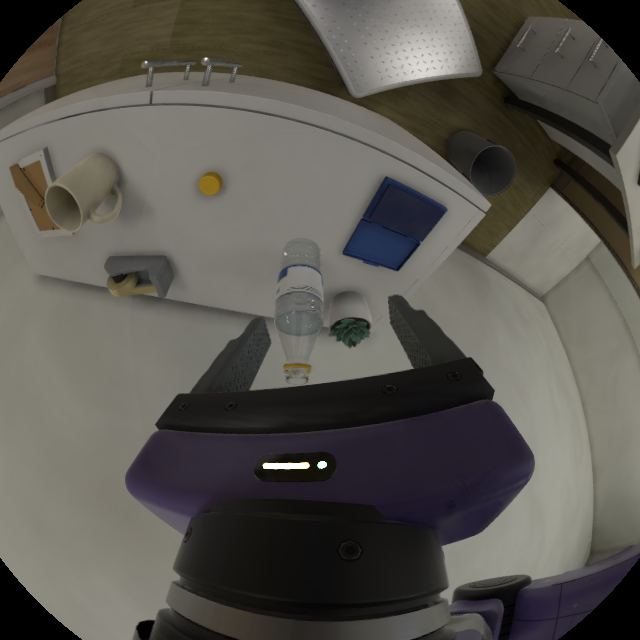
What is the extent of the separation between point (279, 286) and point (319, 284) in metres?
0.053

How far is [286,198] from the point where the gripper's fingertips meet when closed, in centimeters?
20.4

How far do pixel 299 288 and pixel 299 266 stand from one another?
0.039 meters

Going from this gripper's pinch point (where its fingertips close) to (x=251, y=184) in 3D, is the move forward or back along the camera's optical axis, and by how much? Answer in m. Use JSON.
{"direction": "forward", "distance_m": 0.086}

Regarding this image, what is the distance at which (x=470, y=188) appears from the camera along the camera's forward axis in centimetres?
26.6

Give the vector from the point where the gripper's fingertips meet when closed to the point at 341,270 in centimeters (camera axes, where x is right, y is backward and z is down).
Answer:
(3.2, -23.0, -8.8)

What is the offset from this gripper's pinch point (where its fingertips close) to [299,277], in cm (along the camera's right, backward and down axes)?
(-3.2, -11.7, -5.5)

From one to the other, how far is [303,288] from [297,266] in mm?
39

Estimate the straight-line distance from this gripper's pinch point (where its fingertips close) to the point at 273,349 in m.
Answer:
0.348

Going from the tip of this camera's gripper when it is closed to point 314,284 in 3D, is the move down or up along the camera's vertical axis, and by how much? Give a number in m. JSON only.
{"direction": "up", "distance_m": 0.046}

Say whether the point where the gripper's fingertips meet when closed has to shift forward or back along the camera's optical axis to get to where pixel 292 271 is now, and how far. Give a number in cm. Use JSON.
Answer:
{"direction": "forward", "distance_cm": 12.4}

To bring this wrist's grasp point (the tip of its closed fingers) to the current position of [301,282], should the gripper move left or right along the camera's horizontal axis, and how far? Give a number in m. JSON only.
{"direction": "left", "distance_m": 0.029}

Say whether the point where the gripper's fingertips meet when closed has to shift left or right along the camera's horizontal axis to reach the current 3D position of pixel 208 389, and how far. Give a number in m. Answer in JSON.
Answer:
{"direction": "left", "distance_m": 0.058}

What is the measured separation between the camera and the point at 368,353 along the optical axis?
1.947 ft

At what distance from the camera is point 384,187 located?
0.271m

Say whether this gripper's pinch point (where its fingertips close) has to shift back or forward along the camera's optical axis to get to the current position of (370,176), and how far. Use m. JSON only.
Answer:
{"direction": "forward", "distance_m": 0.081}

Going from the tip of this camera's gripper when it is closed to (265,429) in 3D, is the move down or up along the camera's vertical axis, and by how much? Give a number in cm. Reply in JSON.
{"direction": "down", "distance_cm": 3.0}

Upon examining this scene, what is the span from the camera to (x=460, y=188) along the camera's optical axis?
268 millimetres

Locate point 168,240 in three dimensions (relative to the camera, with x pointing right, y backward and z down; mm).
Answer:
(-255, -333, -134)

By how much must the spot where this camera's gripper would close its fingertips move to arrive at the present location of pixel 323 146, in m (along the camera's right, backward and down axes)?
(-0.001, -0.047, -0.206)
